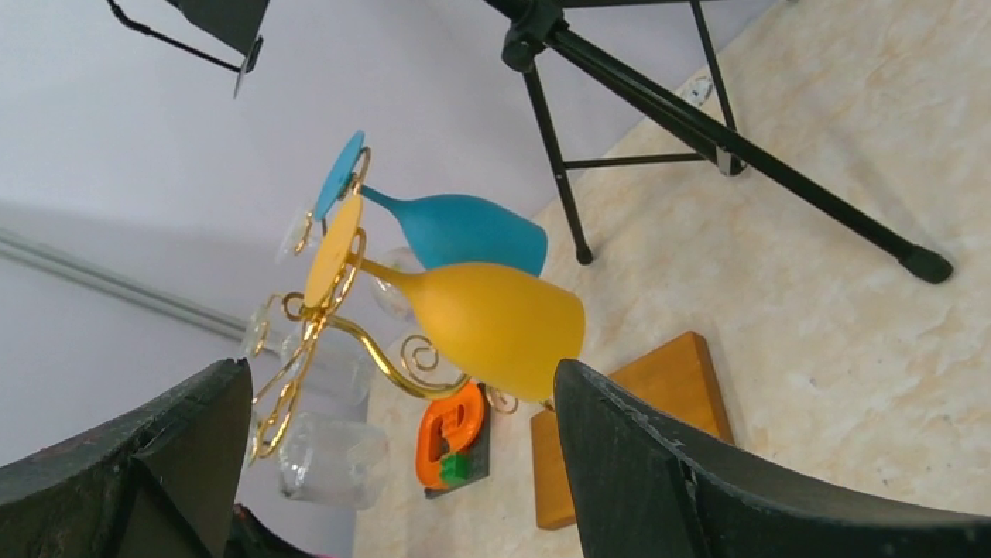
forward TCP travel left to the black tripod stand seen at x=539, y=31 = 34.5 cm
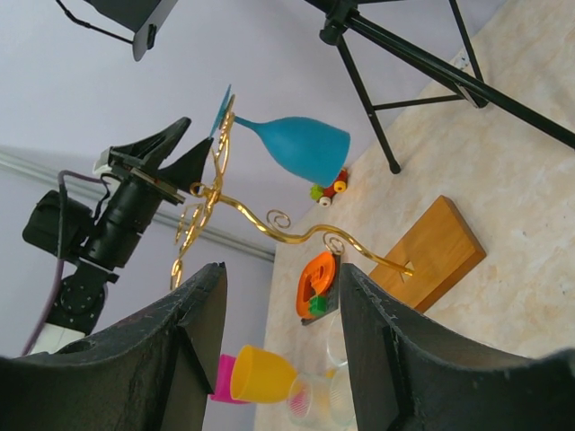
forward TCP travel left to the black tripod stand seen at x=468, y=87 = 29.3 cm
